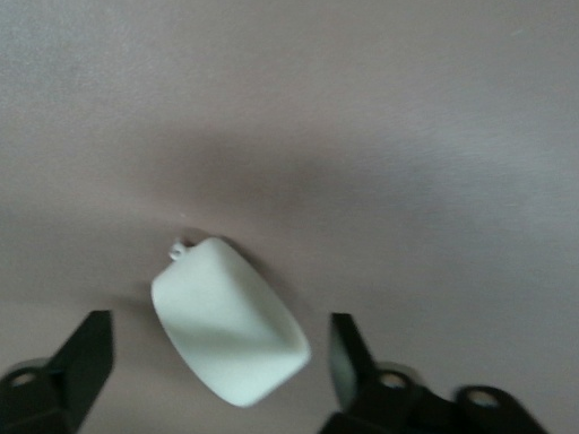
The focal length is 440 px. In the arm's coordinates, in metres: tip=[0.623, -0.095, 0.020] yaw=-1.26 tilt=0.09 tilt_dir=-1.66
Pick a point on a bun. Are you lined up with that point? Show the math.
Bun: pixel (231, 322)
Going straight down, the gripper lands at: (220, 344)
Gap right in the picture ≈ 0.005 m
Gap up in the picture ≈ 0.011 m
Picture right, in the arm's axes = (cos(yaw), sin(yaw)) = (cos(-1.26), sin(-1.26)) = (0.306, -0.952)
Picture up, in the arm's axes = (-sin(yaw), cos(yaw)) = (0.952, 0.306)
Move = gap right * picture right + gap up * picture up = 0.005 * (0.306, -0.952) + 0.011 * (0.952, 0.306) = (0.012, -0.001) m
Goal = tip + move = (0.623, -0.095) + (0.012, -0.001) = (0.635, -0.096) m
Distance to move = sqrt(0.012^2 + (-0.001)^2) = 0.012 m
Lined up (within 0.02 m)? 0.012 < 0.02, so yes
